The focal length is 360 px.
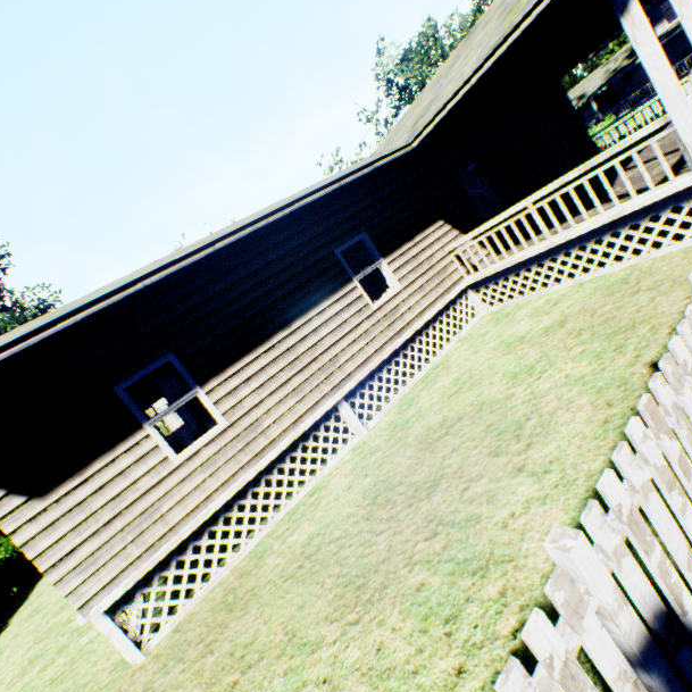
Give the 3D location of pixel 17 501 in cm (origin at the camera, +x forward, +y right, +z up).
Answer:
(497, -457, -217)

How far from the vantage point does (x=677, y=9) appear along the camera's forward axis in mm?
6459

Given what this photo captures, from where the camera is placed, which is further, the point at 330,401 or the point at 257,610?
the point at 330,401

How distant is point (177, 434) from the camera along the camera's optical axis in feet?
48.8

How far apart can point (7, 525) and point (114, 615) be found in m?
1.99

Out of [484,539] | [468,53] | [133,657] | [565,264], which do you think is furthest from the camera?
[565,264]

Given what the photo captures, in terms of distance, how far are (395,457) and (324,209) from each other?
5529 millimetres

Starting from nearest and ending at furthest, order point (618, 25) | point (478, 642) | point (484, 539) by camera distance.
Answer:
point (478, 642), point (484, 539), point (618, 25)

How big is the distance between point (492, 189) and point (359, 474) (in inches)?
372

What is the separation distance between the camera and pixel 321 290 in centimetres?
778

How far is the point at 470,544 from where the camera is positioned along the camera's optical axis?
3531 mm

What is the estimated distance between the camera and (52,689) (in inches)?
244

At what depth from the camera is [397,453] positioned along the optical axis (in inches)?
238

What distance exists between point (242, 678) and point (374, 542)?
193cm

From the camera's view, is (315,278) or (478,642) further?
(315,278)

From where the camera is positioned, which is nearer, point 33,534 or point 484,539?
point 484,539

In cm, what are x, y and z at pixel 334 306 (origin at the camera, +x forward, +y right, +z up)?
(785, -25, 86)

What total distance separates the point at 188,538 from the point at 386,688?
167 inches

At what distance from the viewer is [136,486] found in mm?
5633

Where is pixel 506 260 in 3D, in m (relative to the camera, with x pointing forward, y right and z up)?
(8.63, 3.76, 2.01)

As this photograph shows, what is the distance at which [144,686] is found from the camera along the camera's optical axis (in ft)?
15.4

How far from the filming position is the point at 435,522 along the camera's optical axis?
410 cm

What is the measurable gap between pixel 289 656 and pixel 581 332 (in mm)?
5922
